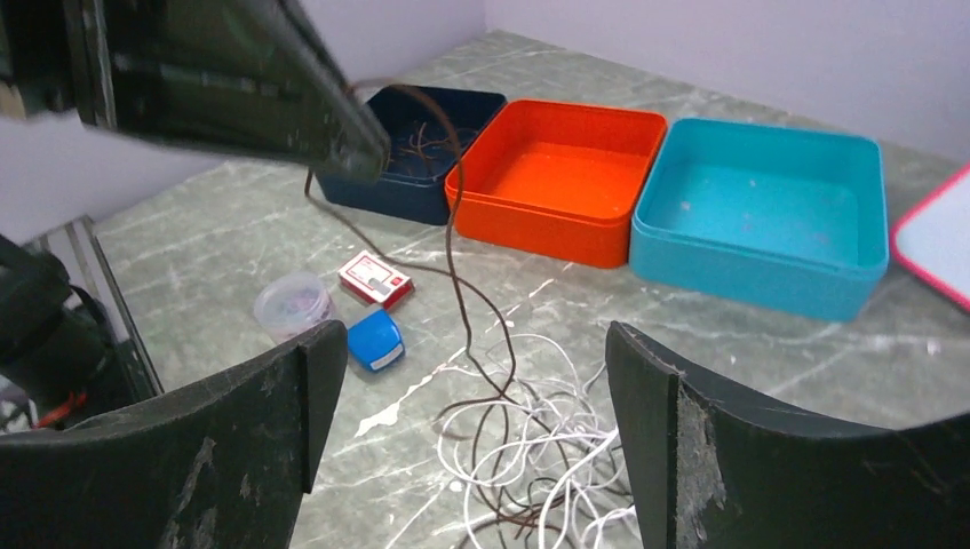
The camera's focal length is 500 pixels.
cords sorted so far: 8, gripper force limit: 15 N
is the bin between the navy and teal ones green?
No, the bin between them is orange.

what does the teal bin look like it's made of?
Looks like plastic

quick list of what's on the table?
three open bins, tangled brown and white cords, small red-white box, small blue item, clear round container, part of a red-edged white item

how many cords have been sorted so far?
8 cords

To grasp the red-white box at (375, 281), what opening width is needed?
41 millimetres

